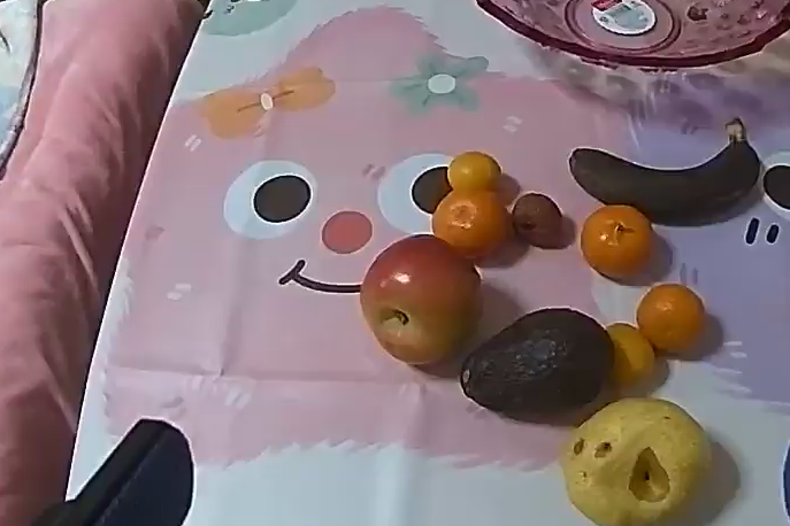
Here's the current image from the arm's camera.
If you subtract the horizontal image position of the red apple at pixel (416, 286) from that of the dark avocado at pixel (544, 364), measured from the left edge, is the result positive?
[A] no
[B] yes
[B]
If the red apple tows the dark avocado behind it, which way is the pair heading in the image, right or left?
[A] left
[B] right
[A]
